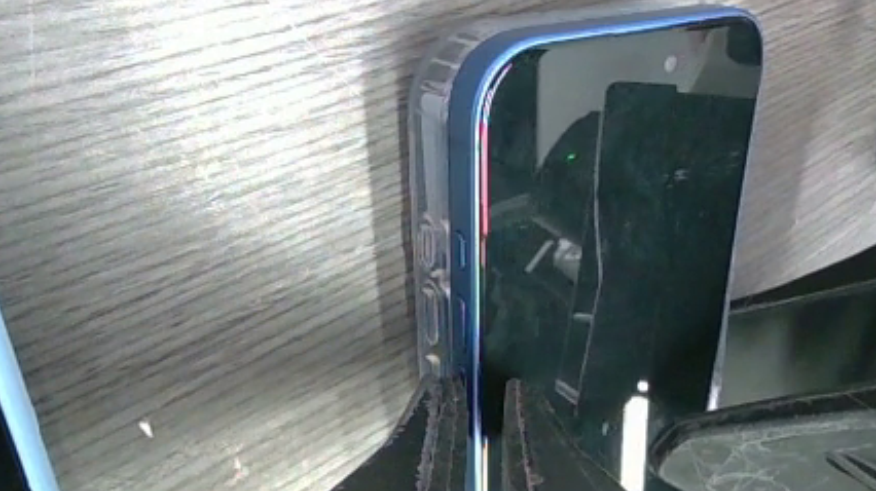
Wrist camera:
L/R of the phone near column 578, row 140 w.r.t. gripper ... Right.
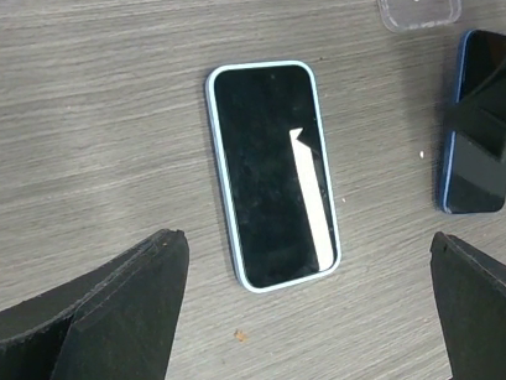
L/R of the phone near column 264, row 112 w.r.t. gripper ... Left.
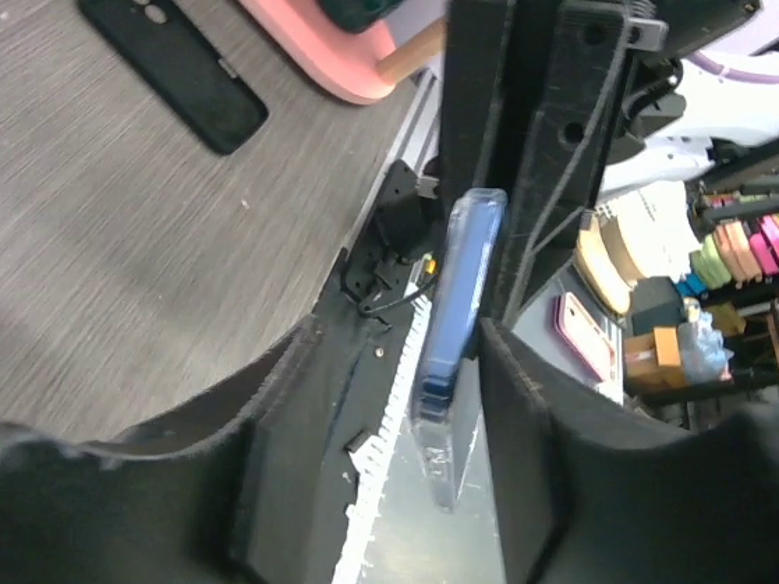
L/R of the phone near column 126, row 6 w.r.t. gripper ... Left.
